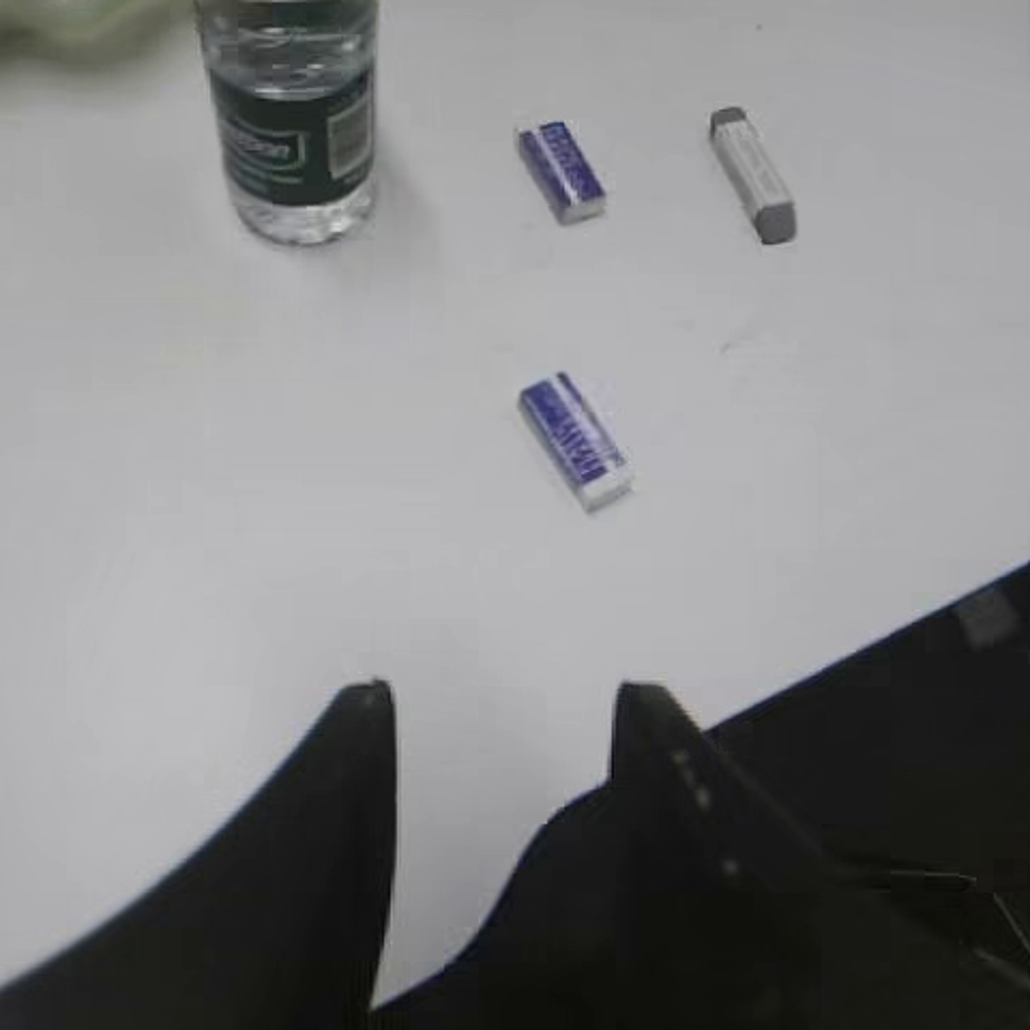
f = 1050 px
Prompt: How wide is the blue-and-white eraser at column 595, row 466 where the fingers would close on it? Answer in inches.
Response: 0.9 inches

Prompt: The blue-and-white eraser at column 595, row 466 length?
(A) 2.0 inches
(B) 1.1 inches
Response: A

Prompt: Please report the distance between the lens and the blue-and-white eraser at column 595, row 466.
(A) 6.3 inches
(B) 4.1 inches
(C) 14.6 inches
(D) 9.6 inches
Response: C

